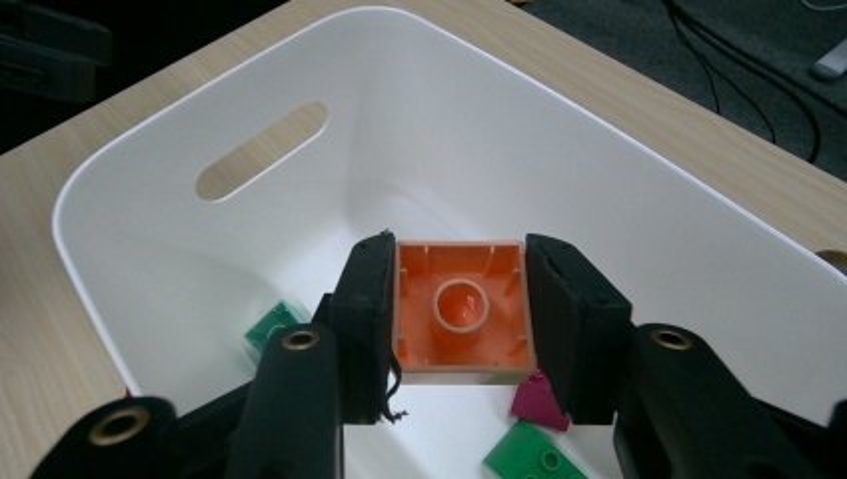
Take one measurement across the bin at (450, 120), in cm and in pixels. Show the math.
Physical size: about 25.2 cm
Edge pixels: (55, 206), (752, 215)
Apparent size = sqrt((752 - 55)^2 + (215 - 206)^2) = 697 px
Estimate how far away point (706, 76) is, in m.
1.277
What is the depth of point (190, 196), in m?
0.217
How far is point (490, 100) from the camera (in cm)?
21.0
